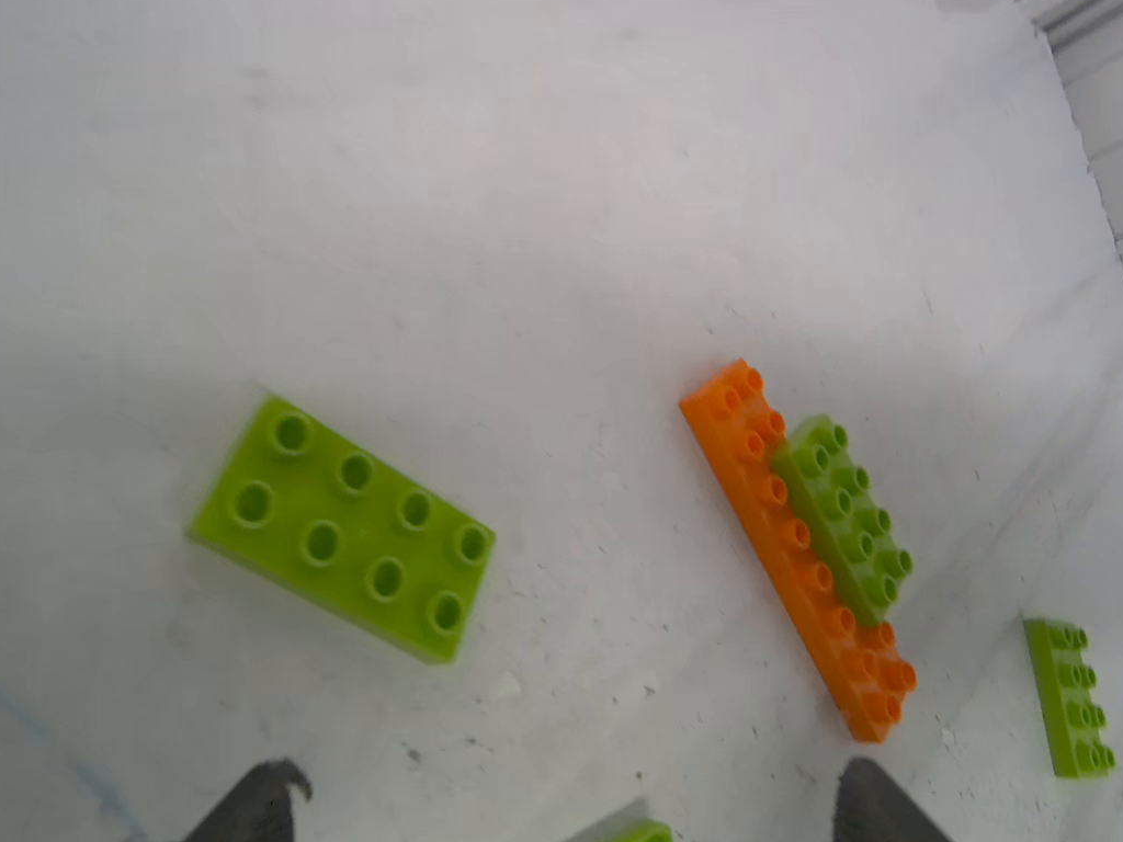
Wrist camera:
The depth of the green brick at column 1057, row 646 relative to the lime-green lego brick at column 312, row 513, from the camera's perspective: farther.
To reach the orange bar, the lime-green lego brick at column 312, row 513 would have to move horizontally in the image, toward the right.
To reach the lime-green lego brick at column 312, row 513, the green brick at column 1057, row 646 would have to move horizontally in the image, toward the left.
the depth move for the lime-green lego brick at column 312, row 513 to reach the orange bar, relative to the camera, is farther
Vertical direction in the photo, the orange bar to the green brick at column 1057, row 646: down.
